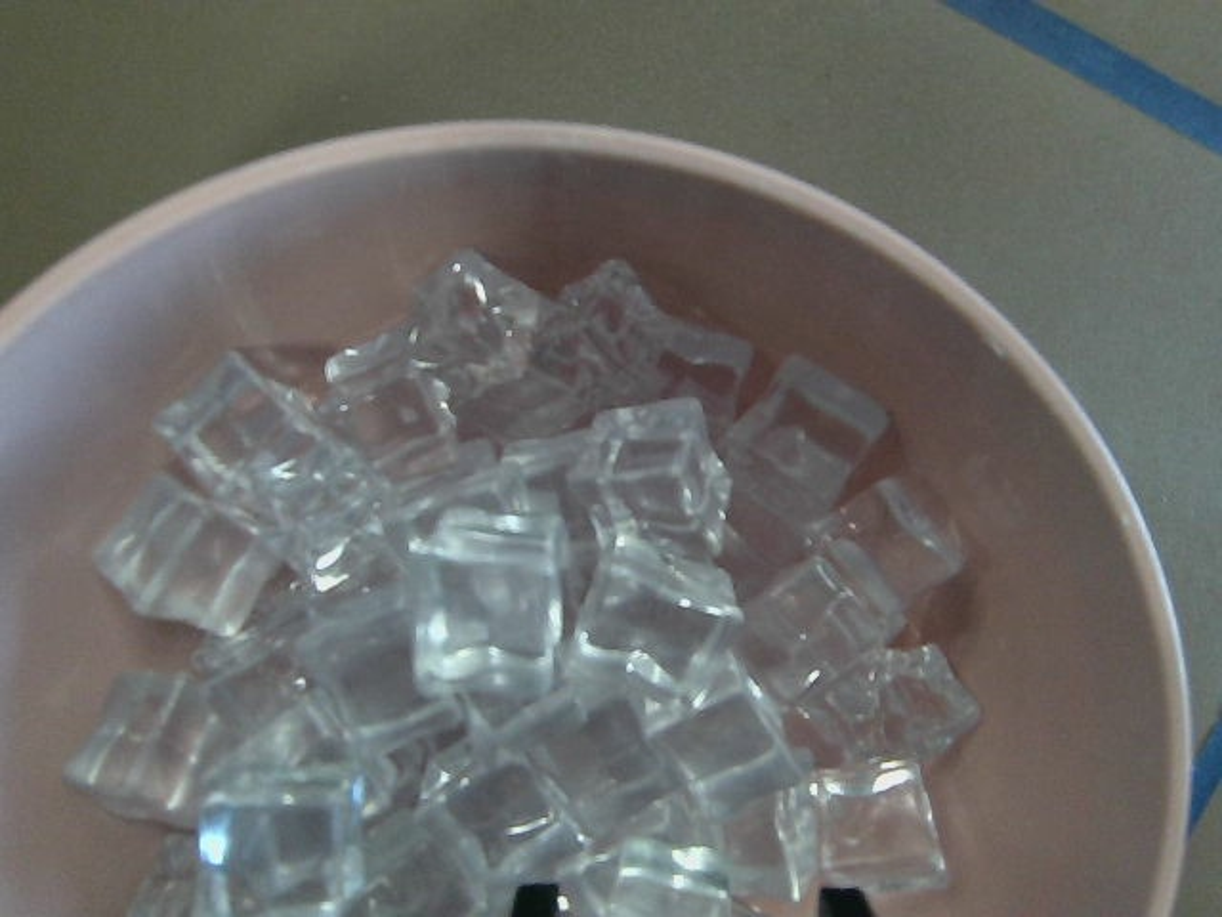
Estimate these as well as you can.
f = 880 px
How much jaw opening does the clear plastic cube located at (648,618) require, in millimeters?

About 27 mm

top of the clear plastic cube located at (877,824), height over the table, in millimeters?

About 54 mm

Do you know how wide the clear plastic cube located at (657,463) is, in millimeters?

About 29 mm

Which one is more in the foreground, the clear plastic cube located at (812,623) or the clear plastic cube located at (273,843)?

The clear plastic cube located at (273,843)

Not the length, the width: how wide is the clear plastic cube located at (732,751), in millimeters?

About 21 mm

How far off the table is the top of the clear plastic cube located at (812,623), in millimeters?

About 53 mm

